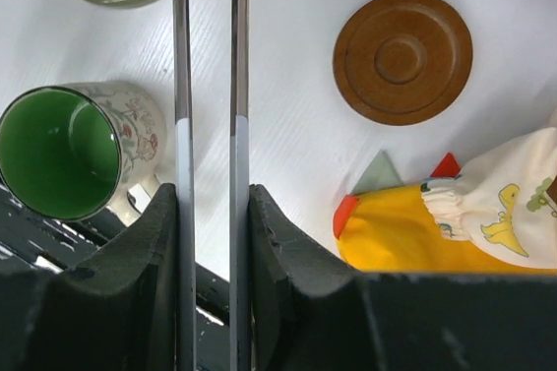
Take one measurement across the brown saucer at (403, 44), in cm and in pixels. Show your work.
True span: about 10.8 cm
Opposite edges: (334, 58), (471, 58)
Span in the image = 471 - 334 = 137 px
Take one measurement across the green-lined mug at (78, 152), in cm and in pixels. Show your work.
True span: about 10.2 cm
Opposite edges: (74, 220), (84, 83)
Span in the image = sqrt((84 - 74)^2 + (220 - 83)^2) = 137 px
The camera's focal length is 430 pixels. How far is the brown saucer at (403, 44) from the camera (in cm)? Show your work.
Distance from the camera = focal length * true span / span in the image = 430 * 10.8 / 137 = 33.9 cm
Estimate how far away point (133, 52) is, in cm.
39.9
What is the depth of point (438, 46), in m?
0.343
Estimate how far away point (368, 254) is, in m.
0.342
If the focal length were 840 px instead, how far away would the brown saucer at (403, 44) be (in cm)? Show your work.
Distance from the camera = focal length * true span / span in the image = 840 * 10.8 / 137 = 66.2 cm
